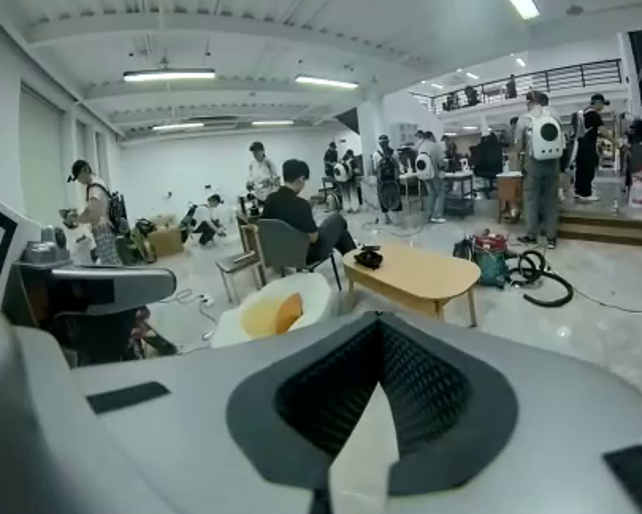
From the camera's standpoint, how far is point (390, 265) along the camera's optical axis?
5.276ft

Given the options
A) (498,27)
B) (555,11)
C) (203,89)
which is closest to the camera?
(555,11)

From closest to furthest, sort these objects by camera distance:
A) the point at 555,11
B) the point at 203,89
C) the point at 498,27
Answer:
the point at 555,11
the point at 498,27
the point at 203,89

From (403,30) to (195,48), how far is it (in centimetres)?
290.4

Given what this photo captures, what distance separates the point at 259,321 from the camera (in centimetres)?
175.0

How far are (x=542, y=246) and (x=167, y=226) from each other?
634.3 cm

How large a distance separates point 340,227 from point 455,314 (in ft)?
4.058

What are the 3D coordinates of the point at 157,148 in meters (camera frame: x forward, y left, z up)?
(5.483, 4.344, 2.506)

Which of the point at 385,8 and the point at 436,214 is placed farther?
the point at 436,214

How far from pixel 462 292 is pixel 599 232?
8.674ft

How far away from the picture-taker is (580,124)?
180.9 centimetres

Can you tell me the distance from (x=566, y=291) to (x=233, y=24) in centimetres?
423.9

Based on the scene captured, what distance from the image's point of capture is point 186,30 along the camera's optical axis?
1.783 metres

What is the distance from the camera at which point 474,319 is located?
146.2 centimetres

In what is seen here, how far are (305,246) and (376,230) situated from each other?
8.020ft

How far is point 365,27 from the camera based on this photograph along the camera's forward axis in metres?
2.211

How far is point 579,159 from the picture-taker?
2.048 m

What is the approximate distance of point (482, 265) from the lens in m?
1.777

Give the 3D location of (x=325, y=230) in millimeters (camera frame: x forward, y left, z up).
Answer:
(2031, -36, 216)

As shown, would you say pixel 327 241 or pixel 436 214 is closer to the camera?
pixel 327 241

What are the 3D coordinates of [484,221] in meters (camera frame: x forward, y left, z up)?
(3.302, -2.629, 0.488)

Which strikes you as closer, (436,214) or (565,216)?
(565,216)

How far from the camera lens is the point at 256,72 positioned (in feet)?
11.465
